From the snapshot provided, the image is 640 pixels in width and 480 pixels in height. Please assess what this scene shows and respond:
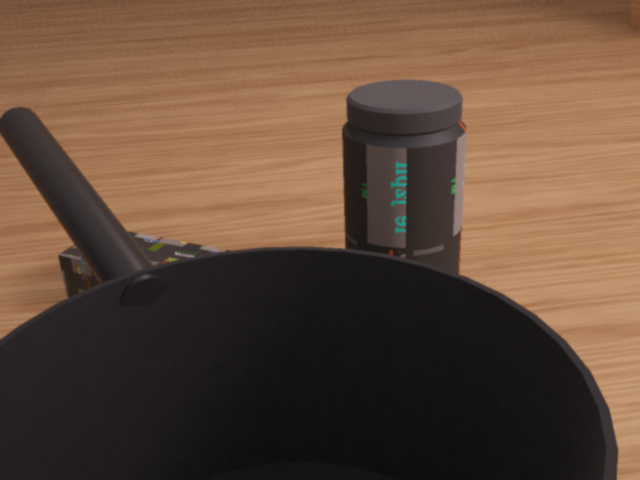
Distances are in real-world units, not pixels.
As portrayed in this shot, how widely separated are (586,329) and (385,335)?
193 mm

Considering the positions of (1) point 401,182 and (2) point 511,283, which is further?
(2) point 511,283

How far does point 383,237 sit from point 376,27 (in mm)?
967

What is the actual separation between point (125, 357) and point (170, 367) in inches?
0.87

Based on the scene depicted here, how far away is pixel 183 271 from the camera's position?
313 mm

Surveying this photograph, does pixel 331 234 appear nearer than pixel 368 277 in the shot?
No

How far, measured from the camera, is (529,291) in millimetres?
505

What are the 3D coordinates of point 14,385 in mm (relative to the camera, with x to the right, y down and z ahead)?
(-107, 51, 269)

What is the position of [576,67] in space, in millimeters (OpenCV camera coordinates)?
(343, -231, 1029)

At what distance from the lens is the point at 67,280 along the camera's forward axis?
0.50m

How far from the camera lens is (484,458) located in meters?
0.31

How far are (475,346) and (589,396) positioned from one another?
70mm

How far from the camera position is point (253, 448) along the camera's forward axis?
0.36 metres

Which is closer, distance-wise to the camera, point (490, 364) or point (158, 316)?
point (490, 364)

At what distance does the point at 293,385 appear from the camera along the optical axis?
345 millimetres

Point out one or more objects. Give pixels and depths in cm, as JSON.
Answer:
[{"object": "jar", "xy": [405, 171], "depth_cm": 41.6}]

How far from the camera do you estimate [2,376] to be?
263 millimetres

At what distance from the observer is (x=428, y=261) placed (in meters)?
0.44
